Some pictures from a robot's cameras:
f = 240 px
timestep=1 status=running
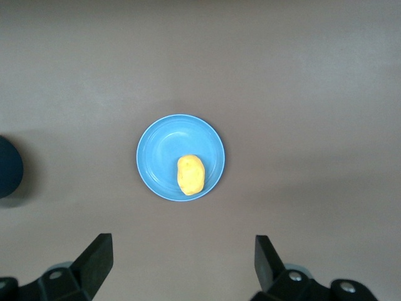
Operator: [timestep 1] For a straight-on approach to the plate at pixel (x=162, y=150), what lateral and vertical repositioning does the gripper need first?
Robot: I'd say 7.7 centimetres left and 1.5 centimetres up.
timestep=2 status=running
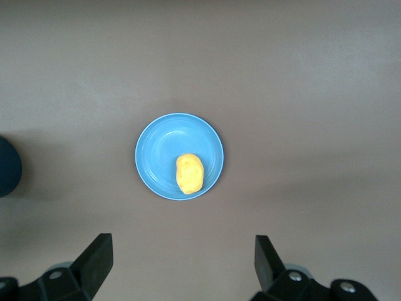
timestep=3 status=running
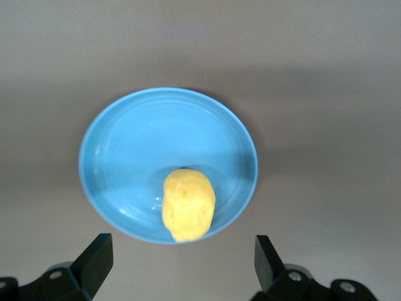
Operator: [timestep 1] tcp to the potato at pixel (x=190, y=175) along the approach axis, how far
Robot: 35.8 centimetres forward.
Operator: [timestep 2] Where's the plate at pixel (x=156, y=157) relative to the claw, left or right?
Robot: Left for the plate at pixel (x=156, y=157).
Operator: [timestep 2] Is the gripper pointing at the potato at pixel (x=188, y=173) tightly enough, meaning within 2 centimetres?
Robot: nope
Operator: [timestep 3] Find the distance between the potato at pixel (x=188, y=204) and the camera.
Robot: Its depth is about 26.3 centimetres.
